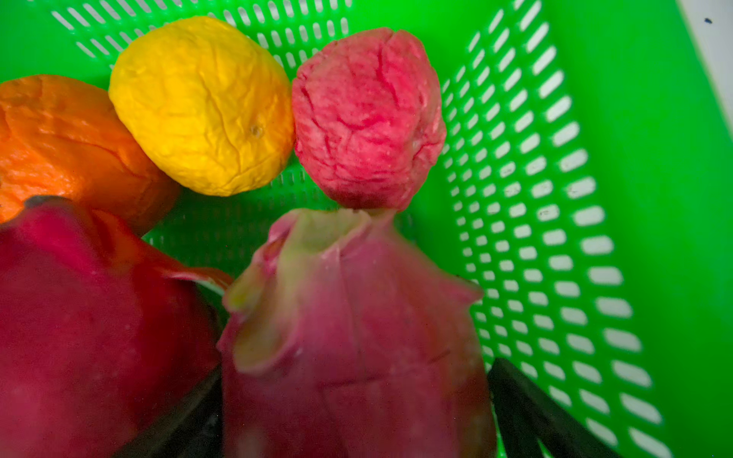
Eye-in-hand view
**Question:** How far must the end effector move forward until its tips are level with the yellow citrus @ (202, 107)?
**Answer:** 1.4 inches

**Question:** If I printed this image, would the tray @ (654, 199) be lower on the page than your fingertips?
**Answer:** no

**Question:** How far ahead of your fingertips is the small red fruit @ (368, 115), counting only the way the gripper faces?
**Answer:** 1.2 inches

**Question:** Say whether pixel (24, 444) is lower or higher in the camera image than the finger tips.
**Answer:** lower

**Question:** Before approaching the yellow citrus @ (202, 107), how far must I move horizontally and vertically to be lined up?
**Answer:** left: 2.2 inches and up: 3.2 inches

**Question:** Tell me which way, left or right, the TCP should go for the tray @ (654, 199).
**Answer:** right

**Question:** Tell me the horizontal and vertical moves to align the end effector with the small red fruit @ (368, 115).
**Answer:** right: 0.1 inches and up: 3.1 inches

